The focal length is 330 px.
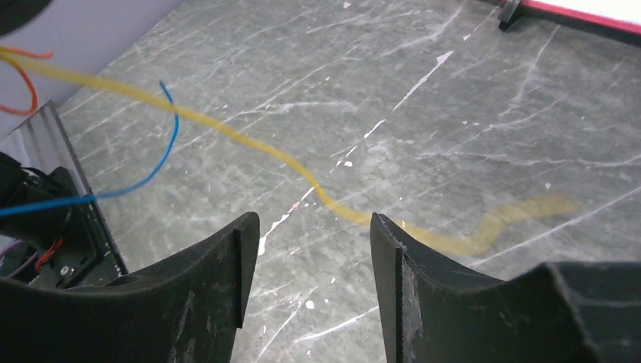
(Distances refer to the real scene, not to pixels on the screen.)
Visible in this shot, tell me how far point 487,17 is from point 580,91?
13.8 centimetres

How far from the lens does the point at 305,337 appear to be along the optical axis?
0.925 feet

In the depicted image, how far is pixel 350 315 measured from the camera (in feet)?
0.911

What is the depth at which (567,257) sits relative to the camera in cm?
24.5

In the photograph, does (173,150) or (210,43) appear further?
(210,43)

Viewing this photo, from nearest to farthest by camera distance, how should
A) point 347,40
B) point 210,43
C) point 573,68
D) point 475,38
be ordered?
point 573,68, point 475,38, point 347,40, point 210,43

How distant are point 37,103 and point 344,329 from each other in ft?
2.222

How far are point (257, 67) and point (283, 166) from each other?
177 mm

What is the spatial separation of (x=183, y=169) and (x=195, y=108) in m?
0.099

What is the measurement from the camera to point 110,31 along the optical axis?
60.0 cm

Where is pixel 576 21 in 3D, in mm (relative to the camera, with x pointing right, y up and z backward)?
(264, 164, -333)

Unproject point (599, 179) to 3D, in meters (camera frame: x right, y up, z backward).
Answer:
(0.226, 0.001, -0.261)

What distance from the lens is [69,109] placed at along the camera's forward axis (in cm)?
58.4

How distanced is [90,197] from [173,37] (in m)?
0.303

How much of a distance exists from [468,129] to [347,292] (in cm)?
19.2

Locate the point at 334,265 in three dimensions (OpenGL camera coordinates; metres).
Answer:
(0.013, -0.076, -0.301)

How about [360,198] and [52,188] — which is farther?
[52,188]

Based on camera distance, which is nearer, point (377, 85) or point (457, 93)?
point (457, 93)

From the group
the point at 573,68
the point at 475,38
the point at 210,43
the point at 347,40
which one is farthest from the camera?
the point at 210,43

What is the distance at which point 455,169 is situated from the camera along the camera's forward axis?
0.306 meters

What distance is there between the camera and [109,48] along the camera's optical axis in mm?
613

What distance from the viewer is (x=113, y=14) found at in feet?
1.936

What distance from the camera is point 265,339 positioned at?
0.292 metres
